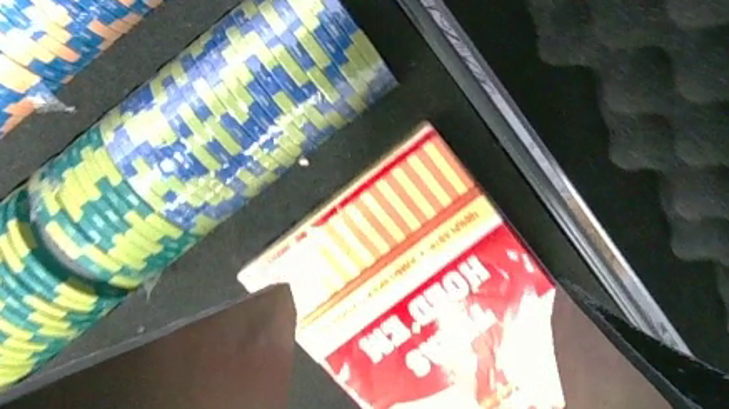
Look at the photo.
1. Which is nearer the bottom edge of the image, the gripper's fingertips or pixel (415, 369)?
Pixel (415, 369)
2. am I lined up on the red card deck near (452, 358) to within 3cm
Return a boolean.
False
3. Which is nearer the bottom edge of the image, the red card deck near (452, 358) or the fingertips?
The red card deck near (452, 358)
